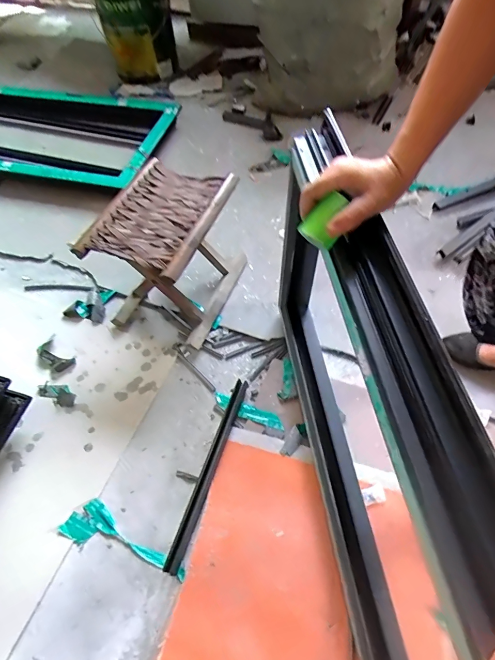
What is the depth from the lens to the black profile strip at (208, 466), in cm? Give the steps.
Edge pixels: (244, 381), (169, 574)
Real span parallel to the image plane ≈ 42.2 cm
Span in the image = sqrt((244 - 169)^2 + (574 - 381)^2) = 207 px
Focal length ≈ 390 px
Depth = focal length * real span / span in the image = 390 * 42.2 / 207 = 79.5 cm
